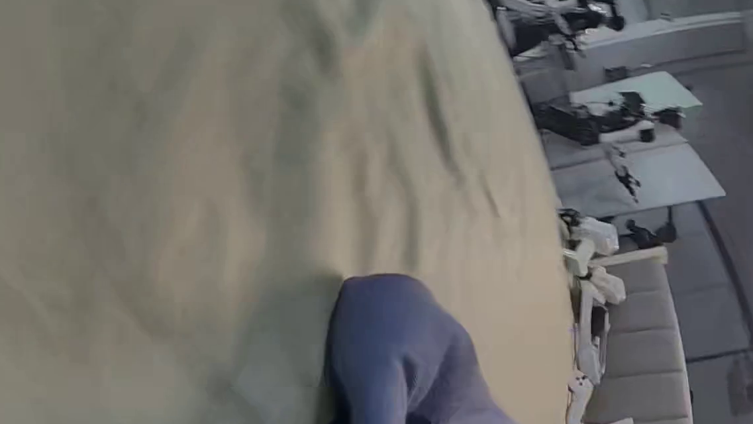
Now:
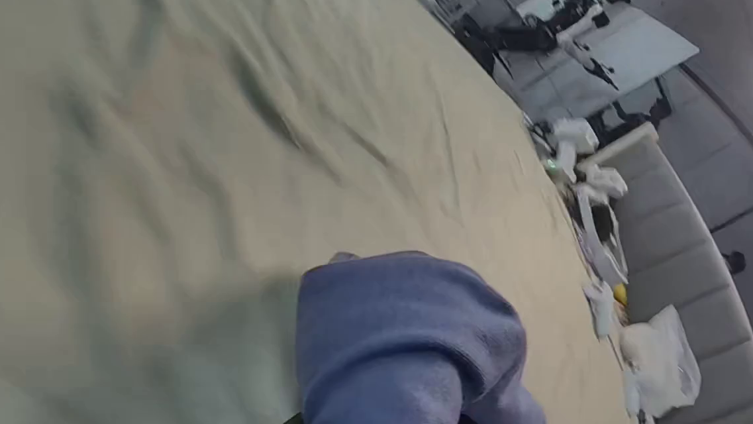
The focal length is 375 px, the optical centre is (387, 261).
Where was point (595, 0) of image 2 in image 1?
[648, 115]
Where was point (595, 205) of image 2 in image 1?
[596, 304]
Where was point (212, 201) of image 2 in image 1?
[403, 193]
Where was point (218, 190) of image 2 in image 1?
[407, 184]
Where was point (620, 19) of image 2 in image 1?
[663, 140]
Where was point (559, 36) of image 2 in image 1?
[603, 135]
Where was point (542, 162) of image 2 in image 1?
[562, 249]
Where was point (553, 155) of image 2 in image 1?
[573, 246]
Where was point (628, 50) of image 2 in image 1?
[659, 171]
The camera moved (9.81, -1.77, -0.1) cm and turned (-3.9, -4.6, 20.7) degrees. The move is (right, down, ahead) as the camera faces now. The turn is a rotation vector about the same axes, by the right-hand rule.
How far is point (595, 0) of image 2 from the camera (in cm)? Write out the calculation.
Match in image 1: (648, 115)
Lens distortion: too large to triangulate
Estimated depth ~ 197.5 cm
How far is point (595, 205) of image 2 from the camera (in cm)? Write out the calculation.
Match in image 1: (596, 304)
Lens distortion: too large to triangulate
Estimated depth ~ 93.9 cm
